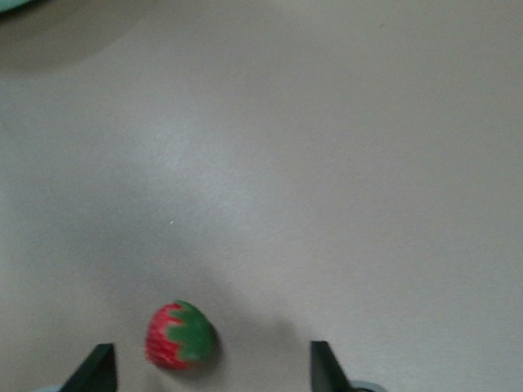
Side to side, the width of the strawberry is about 3 centimetres.
